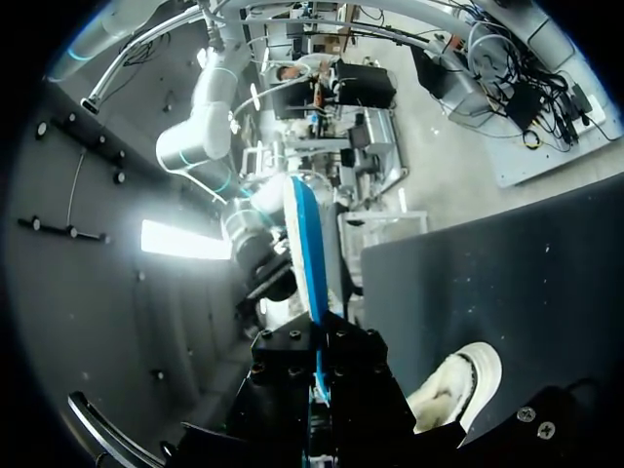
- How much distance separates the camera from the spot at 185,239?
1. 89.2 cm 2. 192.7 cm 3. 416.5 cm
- 2
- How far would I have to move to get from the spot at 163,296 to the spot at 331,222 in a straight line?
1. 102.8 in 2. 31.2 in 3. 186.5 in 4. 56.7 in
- 1
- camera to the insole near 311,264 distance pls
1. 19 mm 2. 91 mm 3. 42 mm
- 2
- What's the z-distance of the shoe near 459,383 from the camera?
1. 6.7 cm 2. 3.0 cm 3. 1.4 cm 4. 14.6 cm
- 4
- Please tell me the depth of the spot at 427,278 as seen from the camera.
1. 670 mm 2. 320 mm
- 2
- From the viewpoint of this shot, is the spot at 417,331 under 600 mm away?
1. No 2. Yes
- 2
